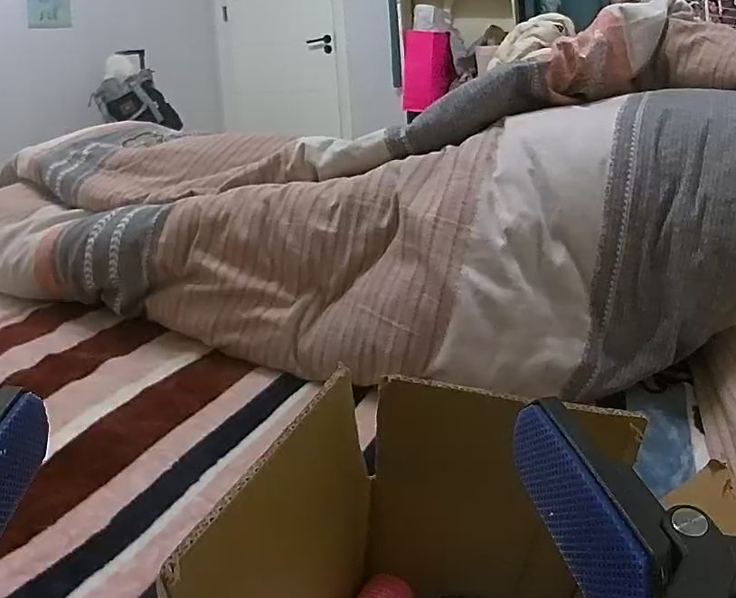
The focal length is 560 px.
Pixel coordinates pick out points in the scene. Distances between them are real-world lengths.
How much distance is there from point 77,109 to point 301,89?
4.657 ft

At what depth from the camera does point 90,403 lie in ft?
1.719

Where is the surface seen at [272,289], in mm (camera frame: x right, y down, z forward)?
(-104, -10, 603)

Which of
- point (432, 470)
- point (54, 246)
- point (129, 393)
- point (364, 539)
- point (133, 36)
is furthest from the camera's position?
point (133, 36)

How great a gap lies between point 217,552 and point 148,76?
275.6cm

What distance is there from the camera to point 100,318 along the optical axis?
71.3 centimetres

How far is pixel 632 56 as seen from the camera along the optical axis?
583mm

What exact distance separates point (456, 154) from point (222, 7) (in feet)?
11.127

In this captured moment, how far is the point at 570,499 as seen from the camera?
0.317 ft

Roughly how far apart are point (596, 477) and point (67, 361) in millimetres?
641

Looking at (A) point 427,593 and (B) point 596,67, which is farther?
(B) point 596,67

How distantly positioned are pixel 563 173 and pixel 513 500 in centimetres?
33.1

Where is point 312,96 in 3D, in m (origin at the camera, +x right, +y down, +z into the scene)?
(-0.327, -1.260, 3.308)

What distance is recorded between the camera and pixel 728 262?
1.389 ft

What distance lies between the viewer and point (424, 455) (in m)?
0.275

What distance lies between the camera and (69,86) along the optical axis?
93.75 inches

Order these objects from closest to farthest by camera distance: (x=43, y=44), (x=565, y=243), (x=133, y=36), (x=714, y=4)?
1. (x=565, y=243)
2. (x=714, y=4)
3. (x=43, y=44)
4. (x=133, y=36)

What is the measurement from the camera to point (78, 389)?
0.543m

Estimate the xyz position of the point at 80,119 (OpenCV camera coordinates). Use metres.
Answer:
(-1.469, -0.911, 2.483)

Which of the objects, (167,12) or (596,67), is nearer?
(596,67)

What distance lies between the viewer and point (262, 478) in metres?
0.206

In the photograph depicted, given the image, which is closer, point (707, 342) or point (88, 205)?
point (707, 342)

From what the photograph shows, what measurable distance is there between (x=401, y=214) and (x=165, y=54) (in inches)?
119.79
